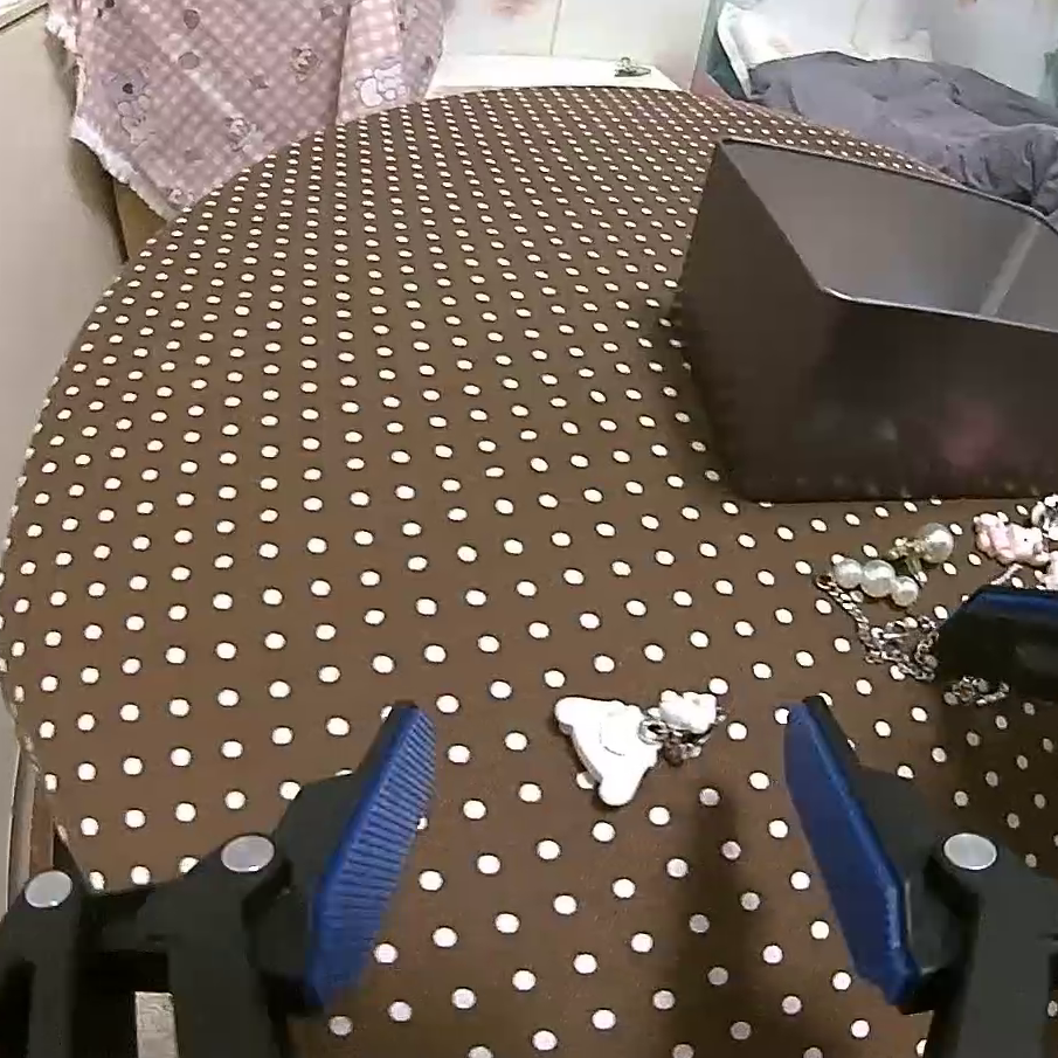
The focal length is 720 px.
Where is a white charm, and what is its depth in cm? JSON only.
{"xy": [614, 749], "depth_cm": 14.2}
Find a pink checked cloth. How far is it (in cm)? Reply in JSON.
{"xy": [218, 32], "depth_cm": 70.3}
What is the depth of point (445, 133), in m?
0.33
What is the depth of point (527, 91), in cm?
38.6
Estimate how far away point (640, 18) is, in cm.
142.3
